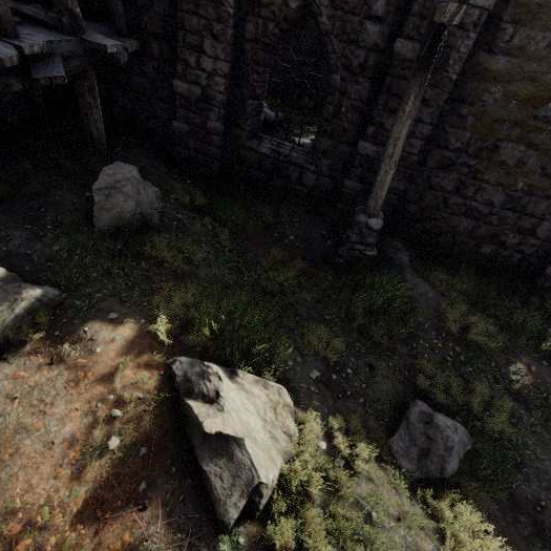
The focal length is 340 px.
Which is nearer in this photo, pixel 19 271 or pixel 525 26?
pixel 19 271

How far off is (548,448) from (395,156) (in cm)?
550

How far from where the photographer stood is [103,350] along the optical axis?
4310 mm

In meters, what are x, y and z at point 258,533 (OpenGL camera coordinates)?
(-0.17, -2.53, -3.37)

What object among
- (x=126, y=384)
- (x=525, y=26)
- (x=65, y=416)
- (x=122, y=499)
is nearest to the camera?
(x=122, y=499)

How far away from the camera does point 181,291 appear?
513 centimetres

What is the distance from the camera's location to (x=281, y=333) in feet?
17.3

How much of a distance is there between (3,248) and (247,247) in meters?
4.33

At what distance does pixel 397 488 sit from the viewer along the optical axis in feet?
14.0

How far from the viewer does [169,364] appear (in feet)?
14.2

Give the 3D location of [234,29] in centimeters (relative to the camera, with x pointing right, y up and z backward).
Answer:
(-89, 532, -709)

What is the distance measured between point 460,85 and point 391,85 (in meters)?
1.38

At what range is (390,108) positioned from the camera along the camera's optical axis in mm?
7173

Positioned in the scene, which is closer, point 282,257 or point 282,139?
point 282,257

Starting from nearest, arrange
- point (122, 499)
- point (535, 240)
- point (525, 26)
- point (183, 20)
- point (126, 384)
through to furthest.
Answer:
1. point (122, 499)
2. point (126, 384)
3. point (525, 26)
4. point (183, 20)
5. point (535, 240)

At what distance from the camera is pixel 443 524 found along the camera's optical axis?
4.10m

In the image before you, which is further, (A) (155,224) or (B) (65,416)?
(A) (155,224)

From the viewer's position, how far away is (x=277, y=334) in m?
5.47

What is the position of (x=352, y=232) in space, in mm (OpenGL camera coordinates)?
(1620, 931, -7189)

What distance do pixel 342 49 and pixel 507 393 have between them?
7.49 meters

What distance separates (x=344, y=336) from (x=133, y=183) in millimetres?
4924

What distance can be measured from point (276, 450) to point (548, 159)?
26.6ft

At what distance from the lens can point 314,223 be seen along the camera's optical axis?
8668 millimetres
